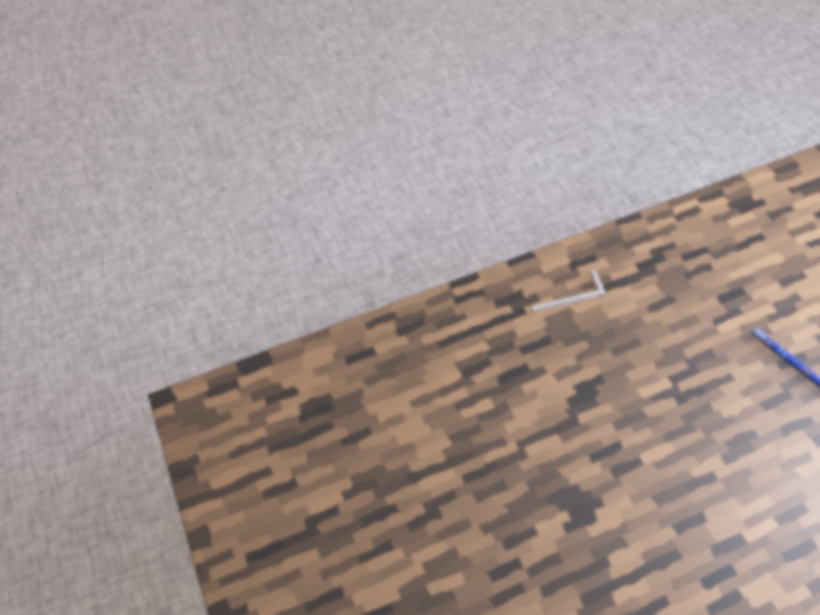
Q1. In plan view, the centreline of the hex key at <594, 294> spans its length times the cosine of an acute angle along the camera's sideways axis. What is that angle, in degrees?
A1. ~14 deg

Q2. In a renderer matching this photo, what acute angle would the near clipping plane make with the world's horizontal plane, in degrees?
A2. ~31 deg

